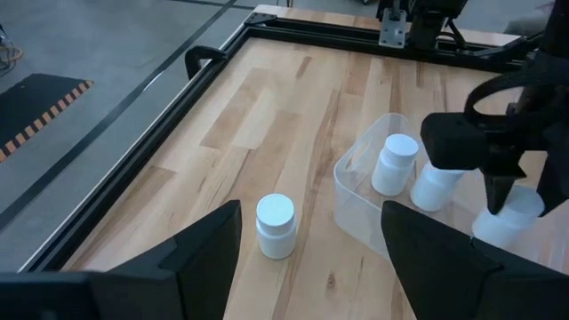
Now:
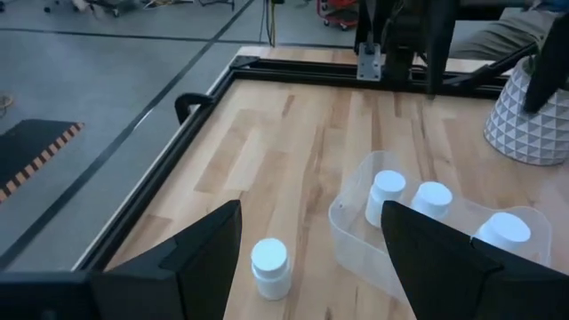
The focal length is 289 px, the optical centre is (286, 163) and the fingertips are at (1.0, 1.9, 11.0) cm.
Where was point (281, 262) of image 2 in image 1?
[287, 219]
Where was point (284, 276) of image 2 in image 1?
[289, 234]
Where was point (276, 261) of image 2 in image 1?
[282, 217]
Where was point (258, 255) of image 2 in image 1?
[264, 210]
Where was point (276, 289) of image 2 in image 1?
[281, 247]
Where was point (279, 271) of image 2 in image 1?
[285, 228]
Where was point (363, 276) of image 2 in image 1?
[369, 244]
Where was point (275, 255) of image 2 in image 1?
[282, 211]
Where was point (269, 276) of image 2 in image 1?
[274, 233]
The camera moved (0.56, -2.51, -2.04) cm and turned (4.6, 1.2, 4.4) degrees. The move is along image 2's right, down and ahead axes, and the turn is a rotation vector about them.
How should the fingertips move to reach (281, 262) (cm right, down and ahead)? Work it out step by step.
Match in image 1: (287, 219)
Lens distortion: small
Corrected for the turn = (287, 219) rotated by (-4.6, -1.2, -4.4) degrees = (286, 243)
Parallax in y = 243 - 262 = -19 px
Pixels from centre = 243 - 163 = 80 px
Depth = (focal length * move down - pixels from centre * move ahead) / parallax = (289 * (-2.51) - 80 * (-2.04)) / (-19) = (-725.39 - (-163.2)) / (-19) = -562.19 / (-19) = 29.6 cm
Right of the camera = (x - centre x) * depth / focal length = (281 - 286) * 29.6 / 289 = -0.5 cm
Down from the camera = (y - centre y) * depth / focal length = (262 - 163) * 29.6 / 289 = 10.1 cm
From the fingertips = (right, down, depth) - fingertips = (-0.5, 10.1, 29.6) - (1.0, 1.9, 11.0) = (-1.5, 8.2, 18.6) cm
Between the fingers? no
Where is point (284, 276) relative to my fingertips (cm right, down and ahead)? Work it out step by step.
Match in image 1: (289, 234)
Lens distortion: small
Corrected for the turn = (289, 234) rotated by (-4.6, -1.2, -4.4) degrees = (289, 259)
Parallax in y = 259 - 276 = -17 px
Pixels from centre = 259 - 163 = 96 px
Depth = (focal length * move down - pixels from centre * move ahead) / parallax = (289 * (-2.51) - 96 * (-2.04)) / (-17) = (-725.39 - (-195.84)) / (-17) = -529.55 / (-17) = 31.1 cm
Right of the camera: about -0.3 cm
Down from the camera: about 12.3 cm
From the fingertips = (right, down, depth) - fingertips = (-0.3, 12.3, 31.1) - (1.0, 1.9, 11.0) = (-1.3, 10.4, 20.1) cm
Between the fingers? no
